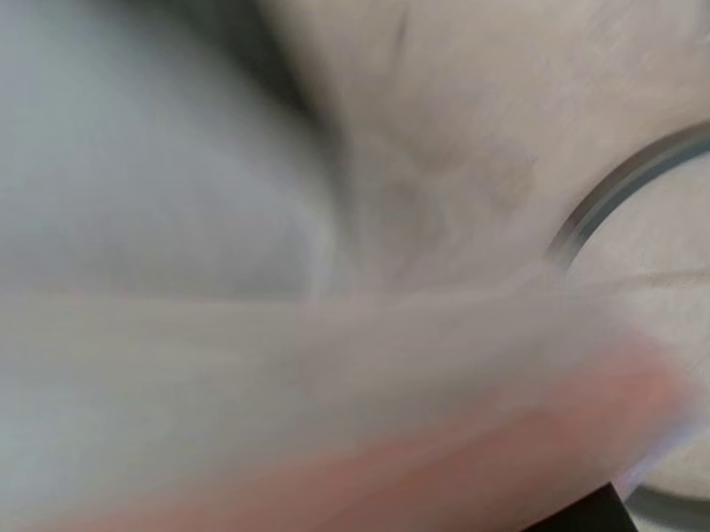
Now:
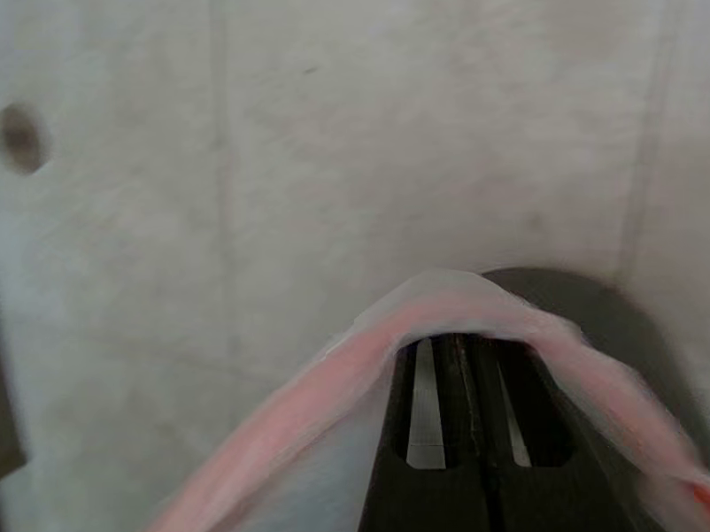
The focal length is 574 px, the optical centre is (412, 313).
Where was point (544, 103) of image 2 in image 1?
out of view
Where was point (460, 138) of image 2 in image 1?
out of view
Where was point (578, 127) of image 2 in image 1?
out of view
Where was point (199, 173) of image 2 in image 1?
out of view
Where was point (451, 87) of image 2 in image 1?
out of view
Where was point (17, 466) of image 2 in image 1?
out of view
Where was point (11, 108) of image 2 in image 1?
out of view
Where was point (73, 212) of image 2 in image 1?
out of view
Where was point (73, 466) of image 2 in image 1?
out of view
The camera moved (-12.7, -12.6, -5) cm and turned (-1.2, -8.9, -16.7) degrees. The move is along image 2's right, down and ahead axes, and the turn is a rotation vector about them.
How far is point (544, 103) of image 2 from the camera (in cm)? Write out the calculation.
Same point in image 1: out of view, so can't triangulate
Depth ≈ 33.9 cm
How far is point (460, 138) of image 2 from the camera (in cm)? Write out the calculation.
Same point in image 1: out of view, so can't triangulate
Depth ≈ 36.6 cm
